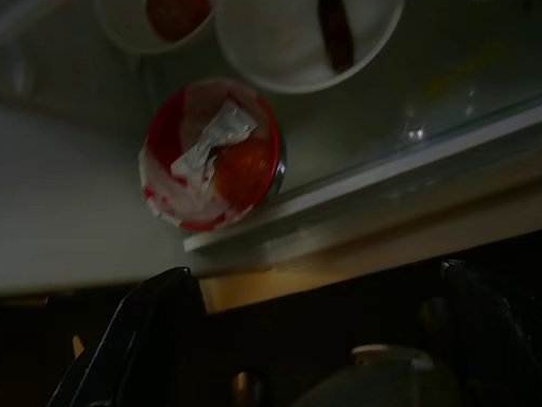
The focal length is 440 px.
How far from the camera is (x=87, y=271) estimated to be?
312mm

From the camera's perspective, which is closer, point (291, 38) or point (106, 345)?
point (106, 345)

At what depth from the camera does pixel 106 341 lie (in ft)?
0.25

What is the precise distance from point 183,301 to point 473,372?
0.217 feet

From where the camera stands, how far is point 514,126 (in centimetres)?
32.9

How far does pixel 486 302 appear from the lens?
0.08 metres

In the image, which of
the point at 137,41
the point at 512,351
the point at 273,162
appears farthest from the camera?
the point at 137,41

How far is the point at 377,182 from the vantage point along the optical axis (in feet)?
1.21

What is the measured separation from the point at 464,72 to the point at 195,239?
28.4cm

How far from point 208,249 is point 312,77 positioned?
199 mm

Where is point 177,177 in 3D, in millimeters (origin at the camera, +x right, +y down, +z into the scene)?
(-86, -24, 400)

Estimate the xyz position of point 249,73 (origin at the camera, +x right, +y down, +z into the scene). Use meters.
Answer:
(-0.018, -0.111, 0.369)

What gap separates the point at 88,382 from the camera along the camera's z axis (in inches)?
2.64

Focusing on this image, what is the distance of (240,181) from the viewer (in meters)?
0.38

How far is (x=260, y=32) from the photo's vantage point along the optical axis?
1.308ft

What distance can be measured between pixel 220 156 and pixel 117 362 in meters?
0.33

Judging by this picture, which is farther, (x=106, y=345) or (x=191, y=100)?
(x=191, y=100)

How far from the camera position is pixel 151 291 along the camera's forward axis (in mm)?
88

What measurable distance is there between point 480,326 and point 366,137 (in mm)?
310

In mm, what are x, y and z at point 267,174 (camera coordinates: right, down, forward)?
(-3, -23, 338)

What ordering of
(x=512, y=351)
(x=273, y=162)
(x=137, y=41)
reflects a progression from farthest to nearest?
(x=137, y=41), (x=273, y=162), (x=512, y=351)

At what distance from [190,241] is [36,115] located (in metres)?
0.18
